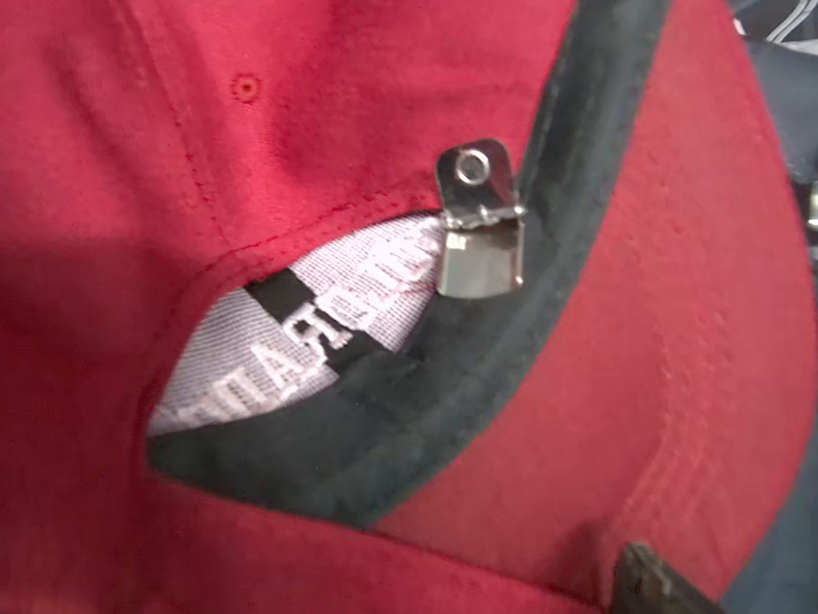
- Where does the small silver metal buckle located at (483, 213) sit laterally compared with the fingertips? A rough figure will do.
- right: 0.02 metres
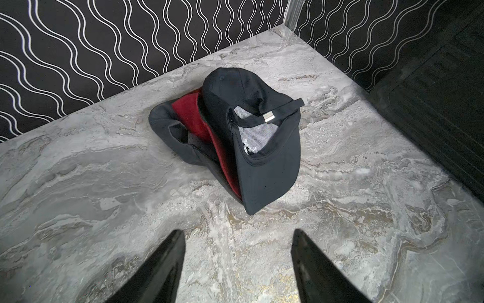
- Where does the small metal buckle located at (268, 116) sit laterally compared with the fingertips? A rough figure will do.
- right: 0.06 metres
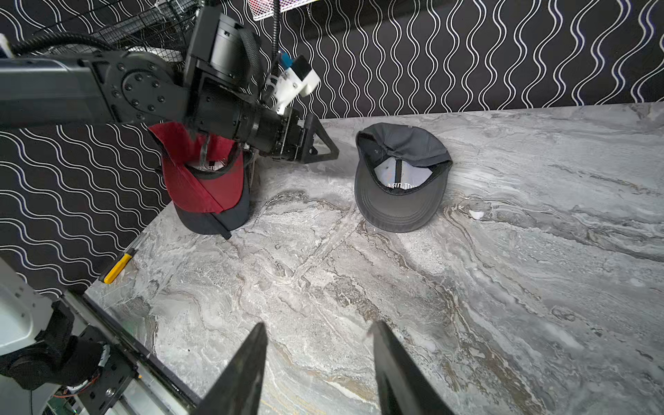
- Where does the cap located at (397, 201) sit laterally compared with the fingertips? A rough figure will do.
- right: 0.14 metres
